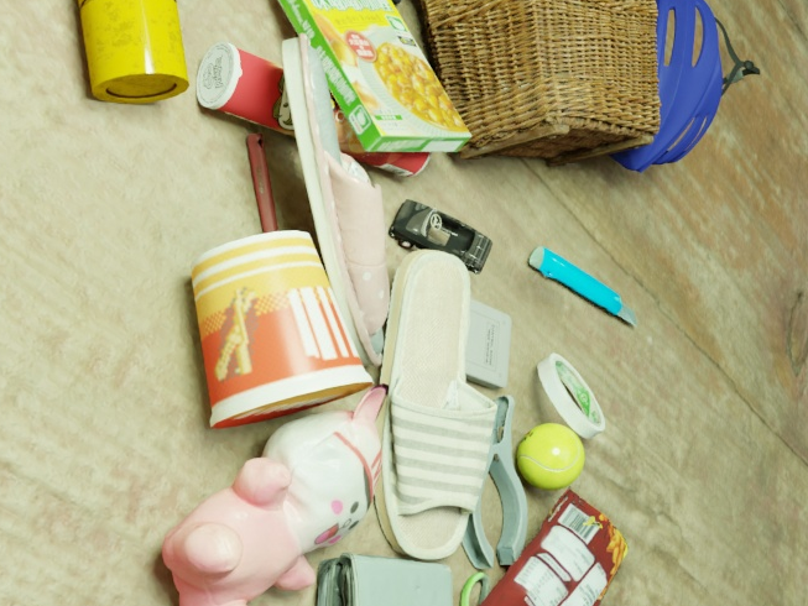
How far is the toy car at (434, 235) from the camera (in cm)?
103.1
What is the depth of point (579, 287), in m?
1.210
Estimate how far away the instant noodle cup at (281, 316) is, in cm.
85.4
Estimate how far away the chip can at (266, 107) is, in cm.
95.2
